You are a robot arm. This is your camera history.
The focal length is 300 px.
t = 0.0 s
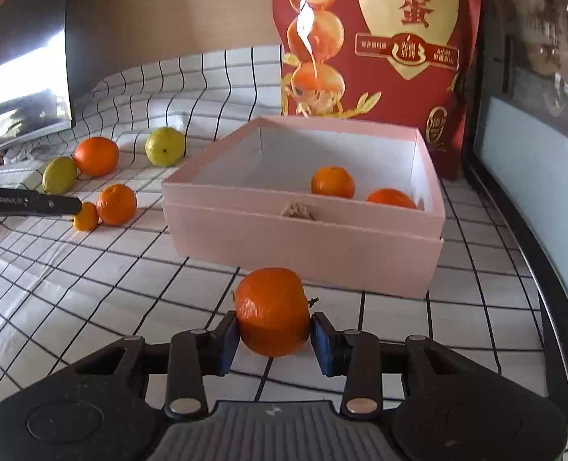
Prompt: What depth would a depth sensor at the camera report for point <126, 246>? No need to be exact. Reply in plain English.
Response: Around 26 cm.

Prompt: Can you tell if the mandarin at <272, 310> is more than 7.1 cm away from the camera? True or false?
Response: true

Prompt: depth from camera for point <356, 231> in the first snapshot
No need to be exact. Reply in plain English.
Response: Roughly 18 cm.

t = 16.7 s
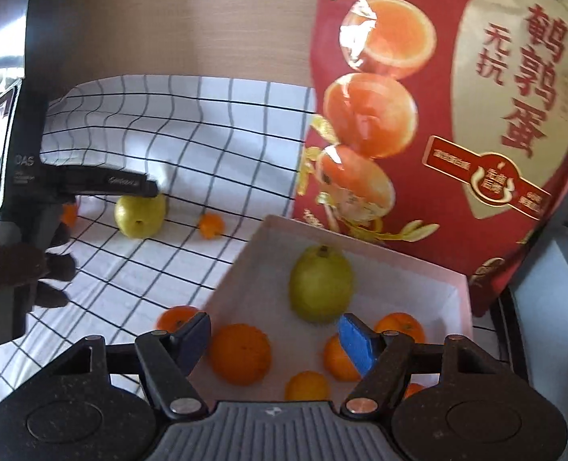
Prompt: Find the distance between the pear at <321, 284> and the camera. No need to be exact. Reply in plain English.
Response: It's 23 cm away.

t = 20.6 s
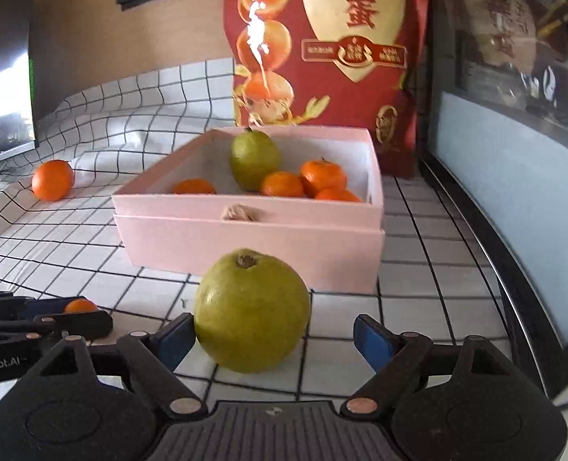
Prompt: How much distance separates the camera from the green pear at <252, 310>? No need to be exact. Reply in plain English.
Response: Around 11 cm.

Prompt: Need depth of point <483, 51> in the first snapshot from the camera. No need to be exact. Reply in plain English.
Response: Depth: 26 cm.

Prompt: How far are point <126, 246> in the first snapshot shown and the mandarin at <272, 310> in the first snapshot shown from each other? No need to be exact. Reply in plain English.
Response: Around 21 cm, point to point.

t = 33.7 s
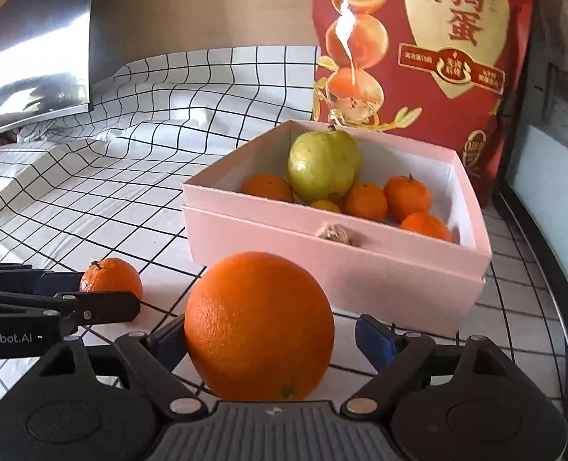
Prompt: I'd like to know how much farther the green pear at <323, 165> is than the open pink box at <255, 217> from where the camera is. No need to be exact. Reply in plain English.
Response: by 6 cm

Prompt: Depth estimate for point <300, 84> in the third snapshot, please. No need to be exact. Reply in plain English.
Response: About 32 cm from the camera.

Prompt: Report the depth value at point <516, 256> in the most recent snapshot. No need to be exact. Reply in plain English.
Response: That's 24 cm.

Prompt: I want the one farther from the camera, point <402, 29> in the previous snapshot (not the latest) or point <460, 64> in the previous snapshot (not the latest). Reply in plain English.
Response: Point <460, 64> in the previous snapshot (not the latest) is further away.

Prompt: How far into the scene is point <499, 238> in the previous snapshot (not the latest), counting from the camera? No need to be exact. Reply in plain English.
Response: Around 18 cm.

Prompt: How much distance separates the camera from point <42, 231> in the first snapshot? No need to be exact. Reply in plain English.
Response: It's 30 cm away.

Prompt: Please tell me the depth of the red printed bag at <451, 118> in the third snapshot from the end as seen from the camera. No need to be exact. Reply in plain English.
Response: The depth is 19 cm.

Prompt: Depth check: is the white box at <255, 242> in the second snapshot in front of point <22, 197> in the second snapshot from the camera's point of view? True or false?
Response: false

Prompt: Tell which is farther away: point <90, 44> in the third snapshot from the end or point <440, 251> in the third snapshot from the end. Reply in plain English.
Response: Point <90, 44> in the third snapshot from the end, I'd say.

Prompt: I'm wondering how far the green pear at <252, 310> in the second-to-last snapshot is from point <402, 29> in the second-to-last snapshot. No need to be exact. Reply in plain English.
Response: It's about 33 cm.

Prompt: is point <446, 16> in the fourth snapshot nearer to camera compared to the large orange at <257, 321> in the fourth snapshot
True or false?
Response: false

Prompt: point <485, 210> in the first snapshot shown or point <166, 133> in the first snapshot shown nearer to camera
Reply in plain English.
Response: Point <485, 210> in the first snapshot shown, it seems.

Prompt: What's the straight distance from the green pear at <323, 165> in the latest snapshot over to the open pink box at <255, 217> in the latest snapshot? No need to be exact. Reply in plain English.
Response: 9 cm or so.

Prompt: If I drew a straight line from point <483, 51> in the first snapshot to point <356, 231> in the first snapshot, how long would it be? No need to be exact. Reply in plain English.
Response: Close to 32 cm.

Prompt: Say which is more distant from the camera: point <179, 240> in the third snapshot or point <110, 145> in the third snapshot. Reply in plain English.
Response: Point <110, 145> in the third snapshot is the more distant one.

